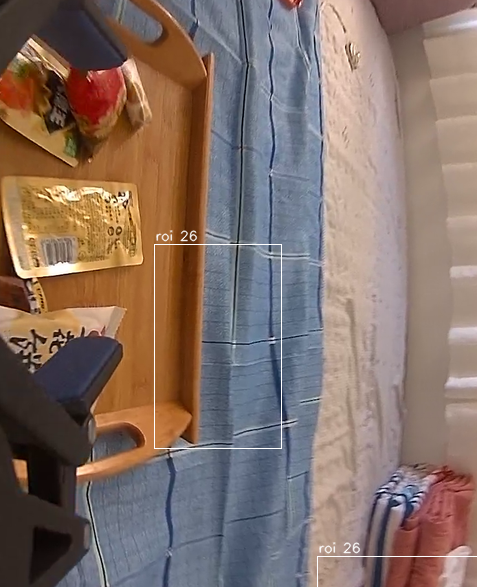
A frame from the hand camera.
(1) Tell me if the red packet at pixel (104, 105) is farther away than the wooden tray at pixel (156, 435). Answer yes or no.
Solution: no
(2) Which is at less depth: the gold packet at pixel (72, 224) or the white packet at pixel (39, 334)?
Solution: That would be the white packet.
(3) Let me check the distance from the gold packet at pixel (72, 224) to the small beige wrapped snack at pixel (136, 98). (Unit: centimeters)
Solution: Best guess: 11.1 cm.
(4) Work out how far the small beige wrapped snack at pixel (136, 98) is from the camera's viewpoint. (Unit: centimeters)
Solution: The depth is 34.0 cm.
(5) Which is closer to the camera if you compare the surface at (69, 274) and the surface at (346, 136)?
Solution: Closer: the surface at (69, 274)
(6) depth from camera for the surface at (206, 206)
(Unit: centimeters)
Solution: It's 43.9 cm away.
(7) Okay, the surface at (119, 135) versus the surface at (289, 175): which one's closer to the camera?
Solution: The surface at (119, 135) is the nearer one.
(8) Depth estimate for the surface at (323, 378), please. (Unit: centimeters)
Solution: The surface at (323, 378) sits about 80.3 cm away.
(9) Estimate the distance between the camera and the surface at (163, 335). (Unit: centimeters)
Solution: Looks like 41.2 cm.
